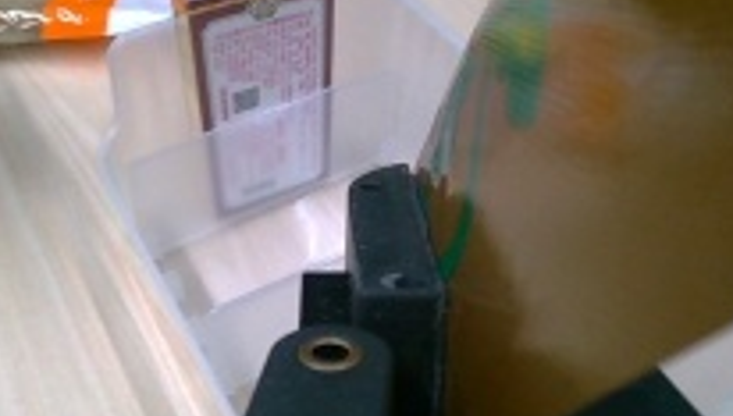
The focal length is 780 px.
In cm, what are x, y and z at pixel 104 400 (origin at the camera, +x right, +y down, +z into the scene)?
(-10.3, 7.5, 30.3)

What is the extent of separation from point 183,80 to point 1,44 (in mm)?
185

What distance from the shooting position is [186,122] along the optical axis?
0.342 m

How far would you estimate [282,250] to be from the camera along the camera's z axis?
0.354 m

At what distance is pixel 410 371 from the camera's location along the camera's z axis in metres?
0.080

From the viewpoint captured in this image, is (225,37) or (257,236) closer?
(225,37)

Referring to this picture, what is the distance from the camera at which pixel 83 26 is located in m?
0.417

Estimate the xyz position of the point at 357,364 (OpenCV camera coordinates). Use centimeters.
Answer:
(-0.1, 1.4, 7.0)

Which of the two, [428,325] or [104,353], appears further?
[104,353]

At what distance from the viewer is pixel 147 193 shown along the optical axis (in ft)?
1.040

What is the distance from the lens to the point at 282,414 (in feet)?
0.208

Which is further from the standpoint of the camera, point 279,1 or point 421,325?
point 279,1

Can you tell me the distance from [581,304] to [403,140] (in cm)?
32.2

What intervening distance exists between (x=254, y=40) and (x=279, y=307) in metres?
0.103

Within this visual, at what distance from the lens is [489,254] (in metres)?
0.074

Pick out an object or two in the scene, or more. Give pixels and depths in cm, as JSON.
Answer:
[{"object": "bag", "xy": [652, 119], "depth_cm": 5.2}]

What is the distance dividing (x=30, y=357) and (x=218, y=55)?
0.145 metres

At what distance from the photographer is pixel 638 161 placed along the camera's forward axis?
5.3 cm
